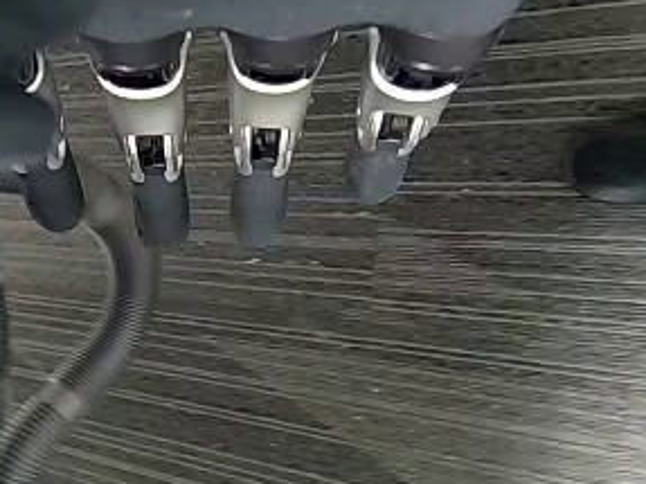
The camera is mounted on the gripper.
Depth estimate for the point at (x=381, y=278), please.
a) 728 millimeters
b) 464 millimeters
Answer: a) 728 millimeters
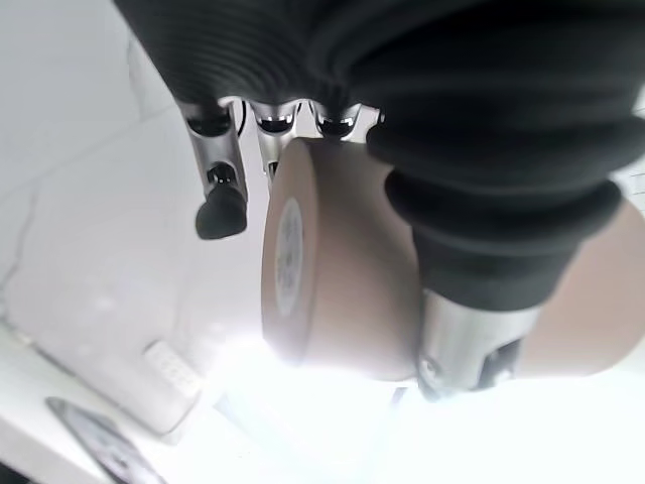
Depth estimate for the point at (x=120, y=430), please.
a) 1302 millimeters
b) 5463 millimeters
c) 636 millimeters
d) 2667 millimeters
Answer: c) 636 millimeters
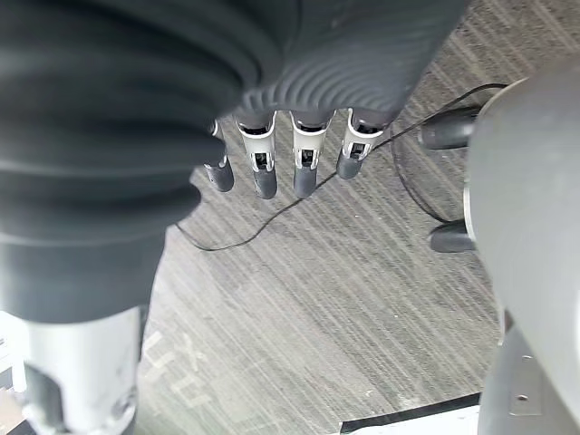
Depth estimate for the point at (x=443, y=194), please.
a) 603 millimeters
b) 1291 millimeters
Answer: a) 603 millimeters
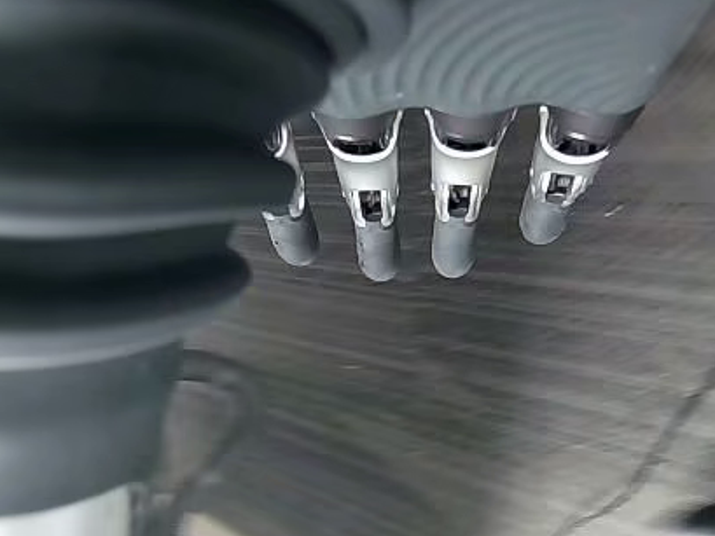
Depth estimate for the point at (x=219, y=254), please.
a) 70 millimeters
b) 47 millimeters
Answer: a) 70 millimeters
